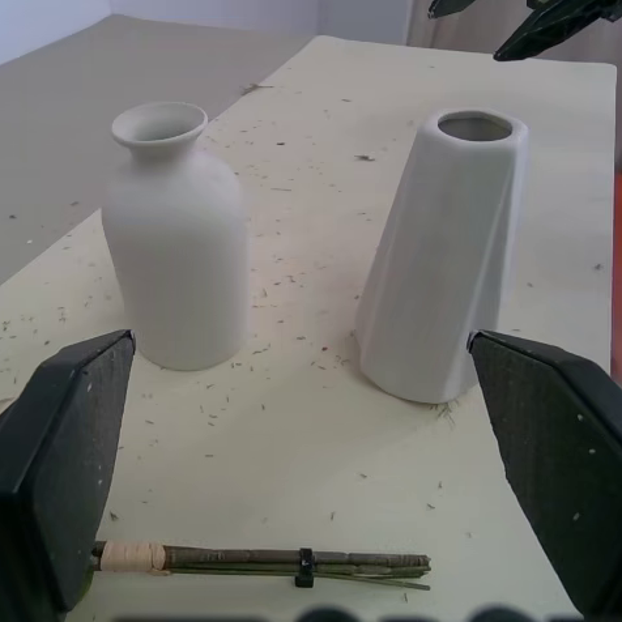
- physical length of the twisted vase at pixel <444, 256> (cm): 14.6
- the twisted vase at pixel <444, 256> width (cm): 5.9
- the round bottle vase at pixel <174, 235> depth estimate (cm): 24.6
